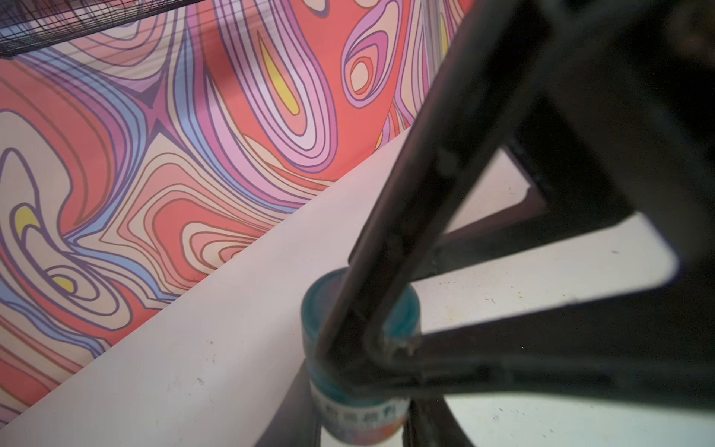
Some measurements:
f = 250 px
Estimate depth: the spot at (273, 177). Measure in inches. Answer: 21.9
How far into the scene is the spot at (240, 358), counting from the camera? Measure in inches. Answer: 14.1
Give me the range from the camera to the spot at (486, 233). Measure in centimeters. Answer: 8.1
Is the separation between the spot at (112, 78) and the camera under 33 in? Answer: yep
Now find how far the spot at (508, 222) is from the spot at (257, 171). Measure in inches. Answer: 21.0
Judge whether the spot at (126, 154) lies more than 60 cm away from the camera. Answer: nope
